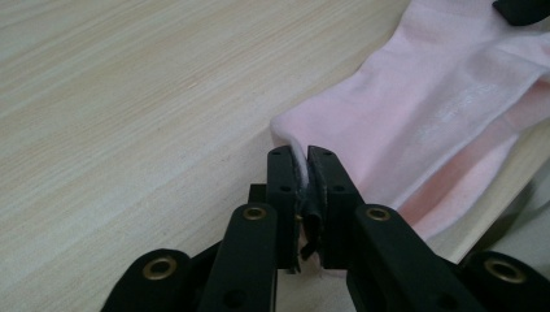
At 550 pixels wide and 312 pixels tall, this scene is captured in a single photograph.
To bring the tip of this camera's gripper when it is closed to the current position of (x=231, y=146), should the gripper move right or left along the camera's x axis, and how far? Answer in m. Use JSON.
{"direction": "left", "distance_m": 0.031}

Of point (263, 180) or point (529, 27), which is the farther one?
point (529, 27)

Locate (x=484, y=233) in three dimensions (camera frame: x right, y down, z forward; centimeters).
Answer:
(8.8, 3.2, 11.8)

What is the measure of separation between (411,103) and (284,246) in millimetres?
99

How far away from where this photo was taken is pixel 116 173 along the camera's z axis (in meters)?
0.132

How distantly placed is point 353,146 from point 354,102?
0.026 m

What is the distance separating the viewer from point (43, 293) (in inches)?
4.36

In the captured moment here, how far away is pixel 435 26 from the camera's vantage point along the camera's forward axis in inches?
6.27

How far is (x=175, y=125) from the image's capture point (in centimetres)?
14.3

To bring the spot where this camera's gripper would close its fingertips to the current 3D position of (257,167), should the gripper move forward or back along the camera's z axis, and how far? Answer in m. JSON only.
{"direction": "forward", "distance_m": 0.021}

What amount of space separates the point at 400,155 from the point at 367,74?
55 mm

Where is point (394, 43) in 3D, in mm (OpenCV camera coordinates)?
(69, -65, 162)

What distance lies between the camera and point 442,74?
14.3 cm

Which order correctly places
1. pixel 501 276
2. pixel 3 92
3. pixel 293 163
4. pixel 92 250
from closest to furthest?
pixel 501 276
pixel 293 163
pixel 92 250
pixel 3 92

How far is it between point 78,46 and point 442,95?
199 mm

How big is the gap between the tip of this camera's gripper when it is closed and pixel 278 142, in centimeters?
2.0

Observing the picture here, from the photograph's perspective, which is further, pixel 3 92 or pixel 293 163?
pixel 3 92

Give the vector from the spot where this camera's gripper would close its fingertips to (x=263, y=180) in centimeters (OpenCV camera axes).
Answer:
(-1.5, 0.4, 1.9)

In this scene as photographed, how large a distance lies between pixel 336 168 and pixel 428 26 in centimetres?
12.6

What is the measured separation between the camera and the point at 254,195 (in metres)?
0.087

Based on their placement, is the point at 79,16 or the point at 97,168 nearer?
the point at 97,168

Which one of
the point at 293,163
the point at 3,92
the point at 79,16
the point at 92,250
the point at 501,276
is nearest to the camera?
the point at 501,276

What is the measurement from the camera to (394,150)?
11.9cm

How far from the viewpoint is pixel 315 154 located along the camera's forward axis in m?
0.098

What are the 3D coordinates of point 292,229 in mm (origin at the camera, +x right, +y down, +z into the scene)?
(5, 20, 78)

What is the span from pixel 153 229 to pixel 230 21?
0.129 m

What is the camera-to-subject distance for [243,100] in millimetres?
150
